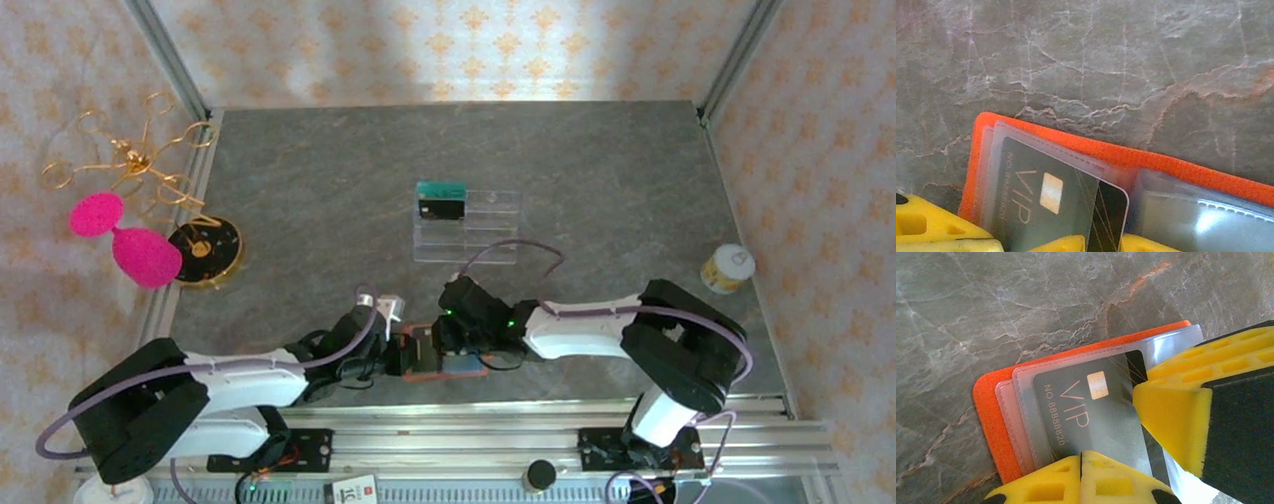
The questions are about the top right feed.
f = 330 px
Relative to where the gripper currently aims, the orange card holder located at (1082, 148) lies one centimetre left and two centimetres up.
